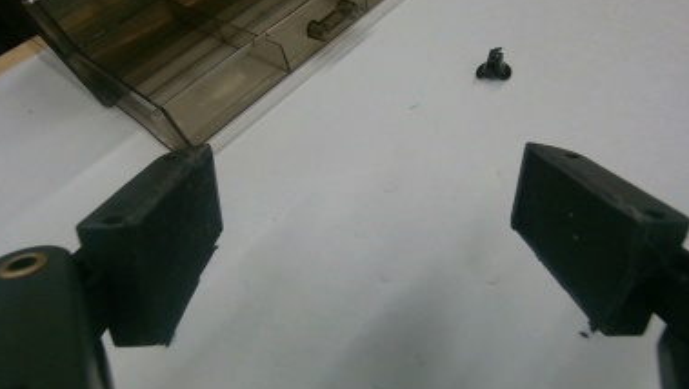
* **the spot at [108, 299] z distance from camera:** 70 mm.
* **larger camera distance the drawer located at [235, 57] or the spot at [455, 0]:** The spot at [455, 0].
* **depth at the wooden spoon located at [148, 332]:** Wooden spoon not visible.
